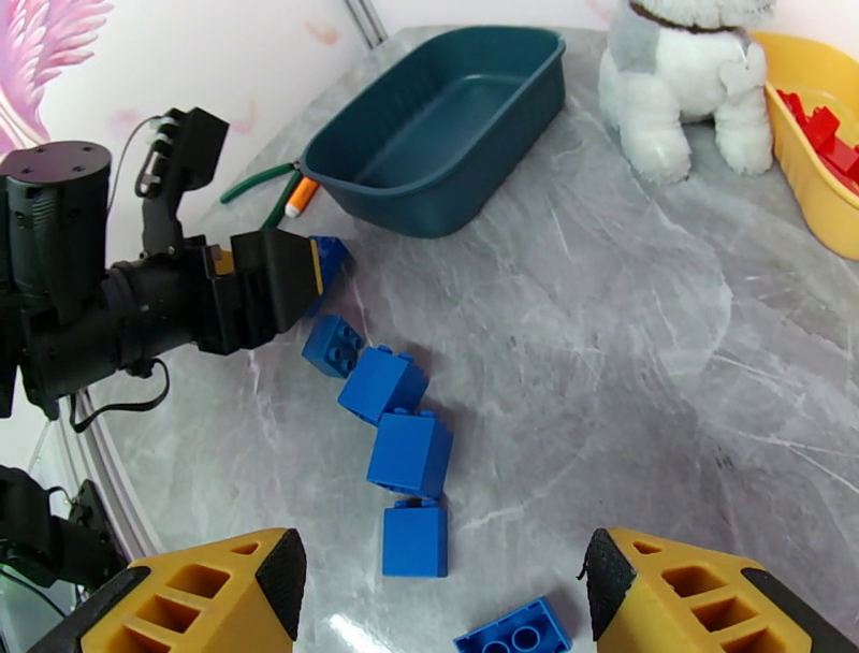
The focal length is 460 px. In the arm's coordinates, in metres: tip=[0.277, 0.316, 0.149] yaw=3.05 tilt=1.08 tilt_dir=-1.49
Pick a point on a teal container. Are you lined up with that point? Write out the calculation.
Teal container: pixel (422, 148)
Where the gripper would land if lowered vertically: (534, 569)
Gap right in the image ≈ -0.059 m
Gap up in the image ≈ 0.348 m
Image right, in the arm's axes = (cos(yaw), sin(yaw)) = (cos(3.05), sin(3.05)) = (-0.996, 0.091)
Image up, in the arm's axes = (-sin(yaw), cos(yaw)) = (-0.091, -0.996)
Move = gap right * image right + gap up * image up = -0.059 * (-0.996, 0.091) + 0.348 * (-0.091, -0.996) = (0.027, -0.352) m
New position = tip + move = (0.277, 0.316) + (0.027, -0.352) = (0.304, -0.036) m
Distance to move = sqrt(0.027^2 + (-0.352)^2) = 0.353 m
Lined up (within 0.02 m)? 0.353 >= 0.02, so no
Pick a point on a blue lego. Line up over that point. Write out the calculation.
Blue lego: pixel (416, 524)
Where the gripper would land if lowered vertically: (534, 569)
Gap right in the image ≈ -0.058 m
Gap up in the image ≈ 0.027 m
Image right, in the arm's axes = (cos(yaw), sin(yaw)) = (cos(3.05), sin(3.05)) = (-0.996, 0.091)
Image up, in the arm's axes = (-sin(yaw), cos(yaw)) = (-0.091, -0.996)
Move = gap right * image right + gap up * image up = -0.058 * (-0.996, 0.091) + 0.027 * (-0.091, -0.996) = (0.055, -0.032) m
New position = tip + move = (0.277, 0.316) + (0.055, -0.032) = (0.332, 0.284) m
Distance to move = sqrt(0.055^2 + (-0.032)^2) = 0.064 m
Lined up already (within 0.02 m)? 0.064 >= 0.02, so no
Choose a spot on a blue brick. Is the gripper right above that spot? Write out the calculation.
Blue brick: pixel (386, 381)
Where the gripper would land if lowered vertically: (534, 569)
Gap right in the image ≈ -0.070 m
Gap up in the image ≈ 0.105 m
Image right, in the arm's axes = (cos(yaw), sin(yaw)) = (cos(3.05), sin(3.05)) = (-0.996, 0.091)
Image up, in the arm's axes = (-sin(yaw), cos(yaw)) = (-0.091, -0.996)
Move = gap right * image right + gap up * image up = -0.070 * (-0.996, 0.091) + 0.105 * (-0.091, -0.996) = (0.060, -0.111) m
New position = tip + move = (0.277, 0.316) + (0.060, -0.111) = (0.337, 0.205) m
Distance to move = sqrt(0.060^2 + (-0.111)^2) = 0.126 m
Lined up (within 0.02 m)? 0.126 >= 0.02, so no
